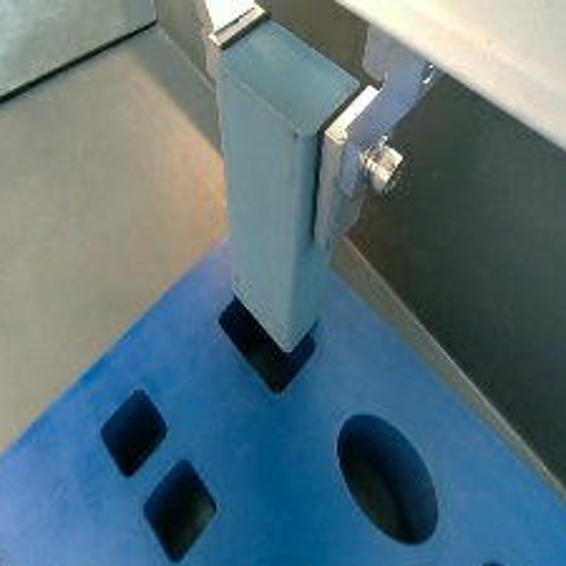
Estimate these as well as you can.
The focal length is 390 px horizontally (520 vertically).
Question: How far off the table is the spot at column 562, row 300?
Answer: It's 5.9 centimetres up.

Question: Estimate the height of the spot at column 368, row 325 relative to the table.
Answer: It's 4.8 centimetres up.

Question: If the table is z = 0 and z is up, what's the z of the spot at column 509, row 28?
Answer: It's 18.1 centimetres up.

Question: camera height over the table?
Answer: It's 21.7 centimetres up.

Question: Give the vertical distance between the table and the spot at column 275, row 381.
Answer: Its height is 0.0 centimetres.

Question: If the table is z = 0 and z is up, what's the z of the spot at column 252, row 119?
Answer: Its height is 14.1 centimetres.

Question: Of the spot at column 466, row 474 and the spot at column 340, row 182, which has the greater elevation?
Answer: It's the spot at column 340, row 182.

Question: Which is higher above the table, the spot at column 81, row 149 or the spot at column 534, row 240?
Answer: The spot at column 534, row 240 is higher.

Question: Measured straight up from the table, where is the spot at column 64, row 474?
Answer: It's 4.8 centimetres up.

